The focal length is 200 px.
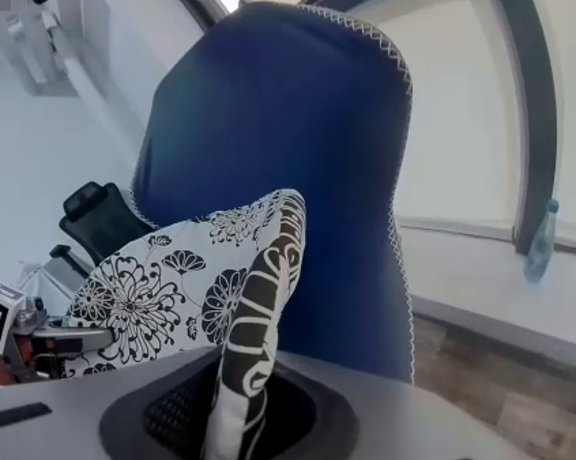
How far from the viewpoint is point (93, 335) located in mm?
170

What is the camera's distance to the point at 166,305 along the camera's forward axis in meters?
0.223

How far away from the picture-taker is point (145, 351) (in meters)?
0.198

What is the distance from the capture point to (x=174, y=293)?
229mm

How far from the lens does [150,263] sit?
9.43 inches

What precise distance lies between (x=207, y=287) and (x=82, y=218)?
1.344m

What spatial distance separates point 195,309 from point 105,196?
1.370m

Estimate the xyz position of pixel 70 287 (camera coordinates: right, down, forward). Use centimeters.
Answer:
(-94.0, 25.4, 56.7)

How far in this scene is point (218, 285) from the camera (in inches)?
9.18

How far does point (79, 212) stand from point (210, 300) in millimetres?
1369

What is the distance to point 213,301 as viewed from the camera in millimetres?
223

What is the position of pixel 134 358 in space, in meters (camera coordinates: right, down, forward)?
(-0.195, 0.173, 0.193)

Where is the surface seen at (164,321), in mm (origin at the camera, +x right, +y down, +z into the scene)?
(-153, 119, 215)

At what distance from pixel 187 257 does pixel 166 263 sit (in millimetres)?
32

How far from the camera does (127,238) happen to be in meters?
1.027

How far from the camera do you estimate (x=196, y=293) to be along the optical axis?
229 millimetres

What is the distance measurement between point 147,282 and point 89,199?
50.64 inches
